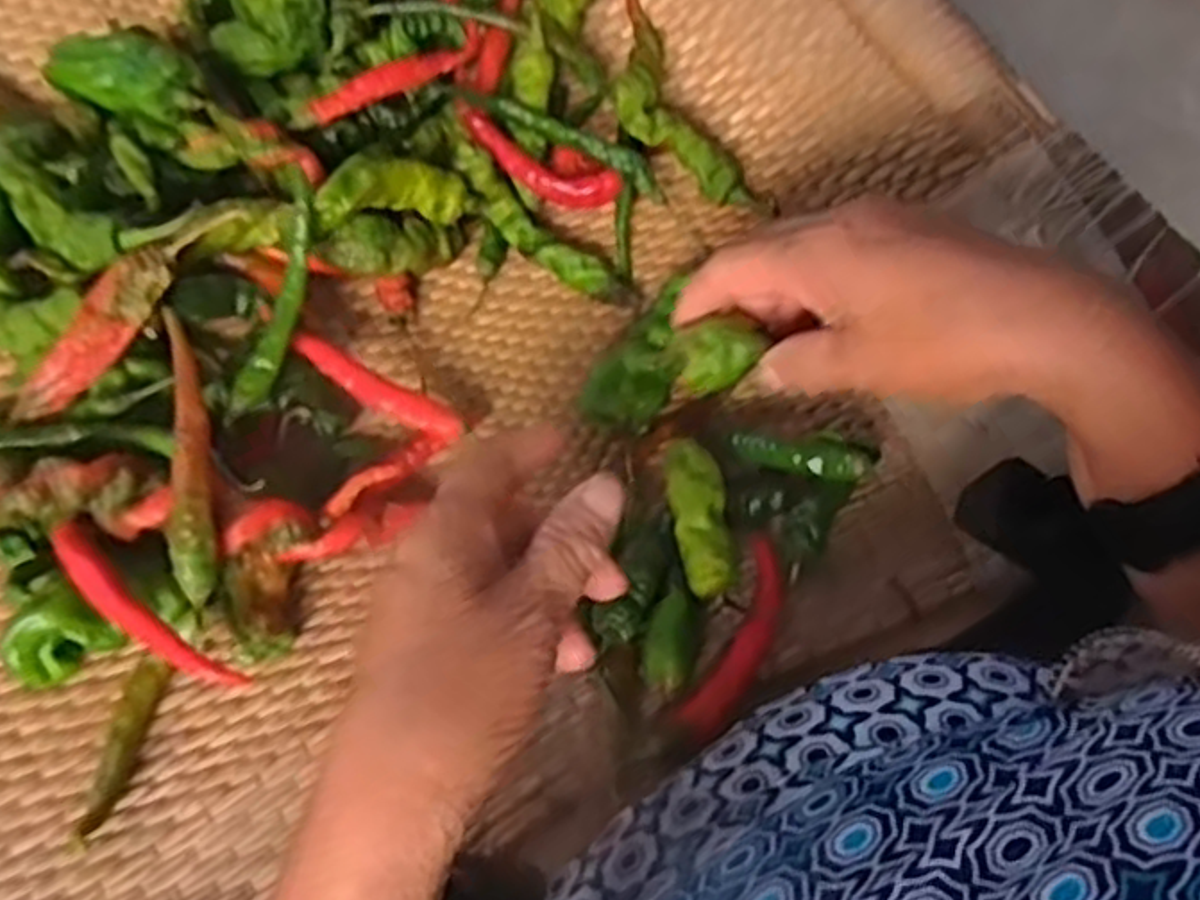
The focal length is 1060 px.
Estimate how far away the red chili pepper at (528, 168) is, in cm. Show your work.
Edge pixels: (459, 117), (621, 191)
Real span ~ 8.5 cm
Apparent span = sqrt((621 - 459)**2 + (191 - 117)**2) = 178 px
Depth = focal length * real span / apparent span = 1060 * 8.5 / 178 = 50.6 cm
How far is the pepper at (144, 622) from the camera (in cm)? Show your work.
Edge pixels: (53, 528), (226, 687)
Real span ~ 8.6 cm
Apparent span = sqrt((226 - 53)**2 + (687 - 528)**2) = 235 px
Depth = focal length * real span / apparent span = 1060 * 8.6 / 235 = 38.8 cm
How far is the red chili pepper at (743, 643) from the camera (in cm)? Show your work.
Edge pixels: (779, 554), (692, 740)
Real span ~ 7.9 cm
Apparent span = sqrt((779 - 692)**2 + (740 - 554)**2) = 205 px
Depth = focal length * real span / apparent span = 1060 * 7.9 / 205 = 40.8 cm
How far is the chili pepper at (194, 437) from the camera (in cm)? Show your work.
Edge pixels: (179, 320), (192, 605)
Real span ~ 10.9 cm
Apparent span = sqrt((192 - 179)**2 + (605 - 320)**2) = 285 px
Depth = focal length * real span / apparent span = 1060 * 10.9 / 285 = 40.5 cm
